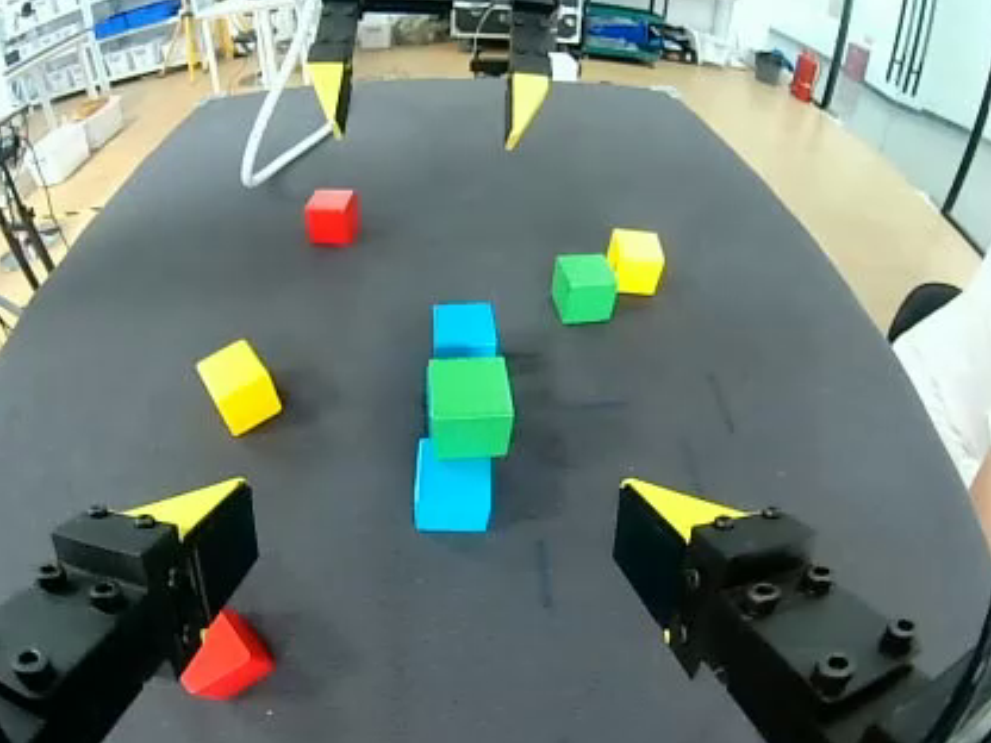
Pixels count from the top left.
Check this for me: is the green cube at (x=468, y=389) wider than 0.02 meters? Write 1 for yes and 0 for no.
1

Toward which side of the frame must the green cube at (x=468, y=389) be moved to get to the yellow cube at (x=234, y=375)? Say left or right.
Left.

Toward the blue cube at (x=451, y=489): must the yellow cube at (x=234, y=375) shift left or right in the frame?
Right.

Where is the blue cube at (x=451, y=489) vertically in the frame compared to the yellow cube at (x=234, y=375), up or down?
Down.

